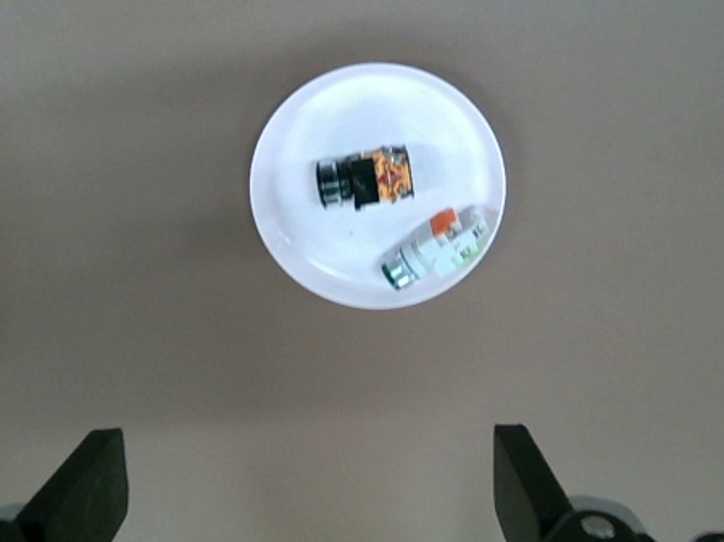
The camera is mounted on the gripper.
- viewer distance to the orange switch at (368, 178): 437 mm.
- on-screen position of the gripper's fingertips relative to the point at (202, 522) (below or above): Above.
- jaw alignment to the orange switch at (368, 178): Right by 26 mm; up by 50 mm.
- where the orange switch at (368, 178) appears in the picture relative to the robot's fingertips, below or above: Above.
